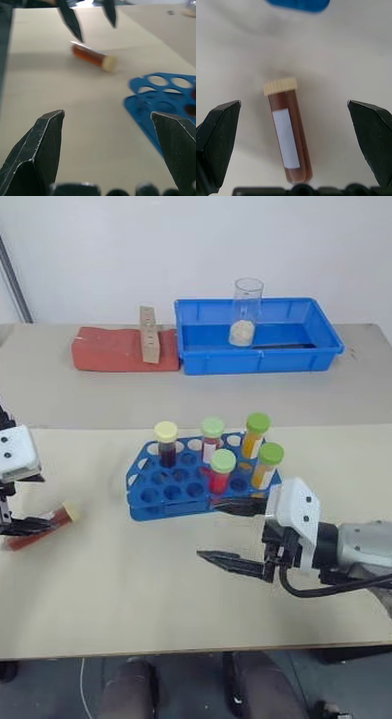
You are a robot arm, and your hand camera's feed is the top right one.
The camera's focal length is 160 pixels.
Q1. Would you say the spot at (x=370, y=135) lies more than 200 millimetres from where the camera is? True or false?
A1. False

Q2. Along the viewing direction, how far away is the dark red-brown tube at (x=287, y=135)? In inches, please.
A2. About 5.7 inches

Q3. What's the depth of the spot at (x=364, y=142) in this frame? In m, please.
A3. About 0.088 metres

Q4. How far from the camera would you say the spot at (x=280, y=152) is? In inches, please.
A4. About 6.4 inches

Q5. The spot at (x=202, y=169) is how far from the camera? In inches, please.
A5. About 2.3 inches

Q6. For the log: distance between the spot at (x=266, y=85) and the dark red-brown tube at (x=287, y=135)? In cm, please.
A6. About 4.9 centimetres

